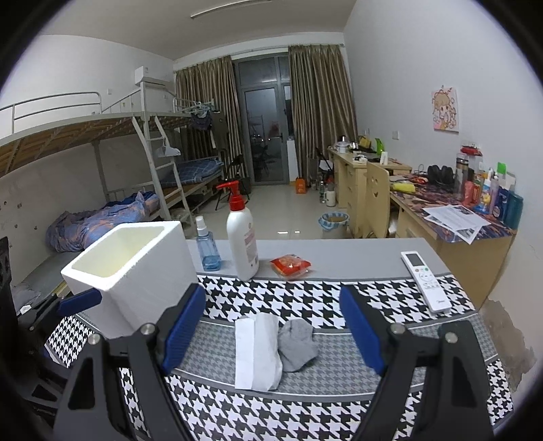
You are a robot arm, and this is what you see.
(1) how far is the white tissue from the camera along each axis (x right, y up, z forward)? give three numbers in centimetres.
Solution: (-1.9, -15.2, 23.2)
(2) What translation vector, in centimetres, points from the camera to the grey sock? Axes: x right, y up, z forward.
Solution: (3.6, -15.4, 25.3)
(3) camera frame is x right, y up, z forward. where is the red snack packet, in centimetres?
Solution: (3.7, -6.8, 42.1)
(4) With the camera at the origin and axes x right, y up, z forward, what are the coordinates of the remote in centimetres?
Solution: (30.0, -9.5, 31.9)
